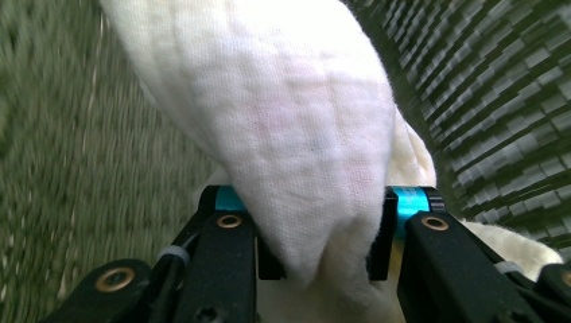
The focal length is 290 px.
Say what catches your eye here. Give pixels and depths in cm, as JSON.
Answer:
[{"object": "cloth", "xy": [296, 127], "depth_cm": 7.0}]

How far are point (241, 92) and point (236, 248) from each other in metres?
0.036

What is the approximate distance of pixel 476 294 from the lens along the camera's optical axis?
49 mm

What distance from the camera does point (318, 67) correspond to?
0.236 ft

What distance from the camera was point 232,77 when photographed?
7.0 cm

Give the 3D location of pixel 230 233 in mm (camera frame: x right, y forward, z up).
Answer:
(-12, 67, -17)

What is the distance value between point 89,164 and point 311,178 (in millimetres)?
176

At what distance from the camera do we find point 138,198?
0.182m

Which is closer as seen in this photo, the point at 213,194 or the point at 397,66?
the point at 213,194

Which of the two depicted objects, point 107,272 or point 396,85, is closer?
point 107,272

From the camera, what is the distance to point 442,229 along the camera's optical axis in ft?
0.226

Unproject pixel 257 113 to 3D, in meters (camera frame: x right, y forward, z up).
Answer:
(-0.006, 0.070, 0.011)

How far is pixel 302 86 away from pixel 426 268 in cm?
4.9

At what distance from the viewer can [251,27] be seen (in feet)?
0.232

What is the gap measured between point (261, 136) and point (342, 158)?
20 millimetres

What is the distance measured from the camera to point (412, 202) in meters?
0.082

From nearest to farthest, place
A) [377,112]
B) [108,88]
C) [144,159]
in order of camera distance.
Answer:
1. [377,112]
2. [144,159]
3. [108,88]

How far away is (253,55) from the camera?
7.0cm
